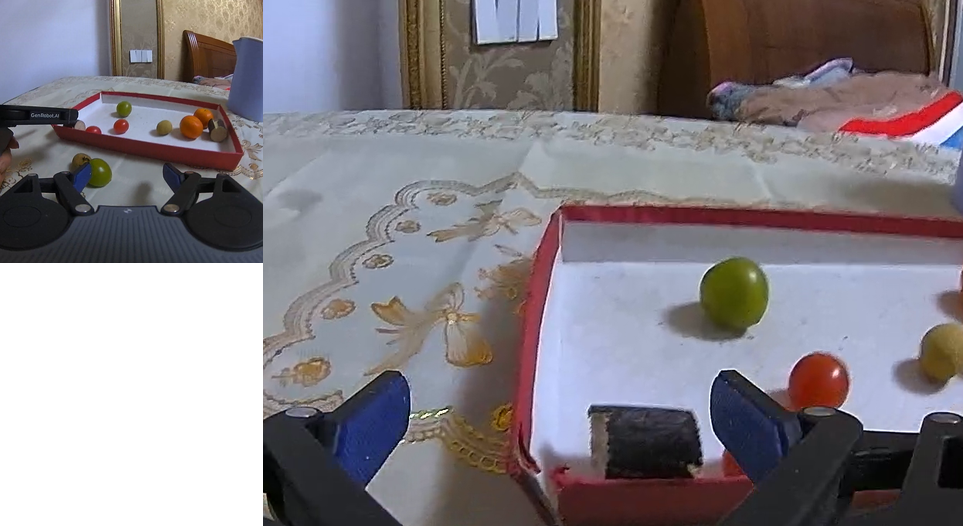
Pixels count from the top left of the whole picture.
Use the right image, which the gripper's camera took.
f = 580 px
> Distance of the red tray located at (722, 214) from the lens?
Maybe 32.5 centimetres.
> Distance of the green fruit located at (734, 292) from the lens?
Maybe 26.4 centimetres.
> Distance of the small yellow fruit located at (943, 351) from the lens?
Maybe 22.1 centimetres.
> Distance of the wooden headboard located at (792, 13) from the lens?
Maybe 139.5 centimetres.
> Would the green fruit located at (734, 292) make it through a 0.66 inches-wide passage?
no
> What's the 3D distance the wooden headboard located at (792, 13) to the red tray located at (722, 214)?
About 133.8 centimetres.
